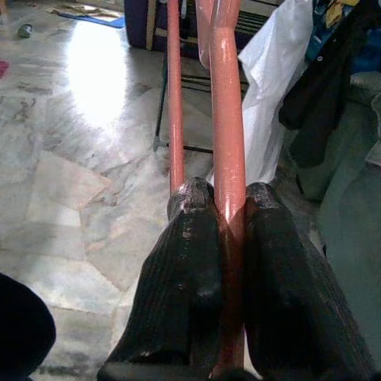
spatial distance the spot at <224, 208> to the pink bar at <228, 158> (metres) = 0.015
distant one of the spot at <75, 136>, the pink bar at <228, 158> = spot at <75, 136>
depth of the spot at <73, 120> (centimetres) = 141.5
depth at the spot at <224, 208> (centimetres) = 8.4
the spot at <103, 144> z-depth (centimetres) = 132.4
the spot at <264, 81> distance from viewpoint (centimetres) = 82.5
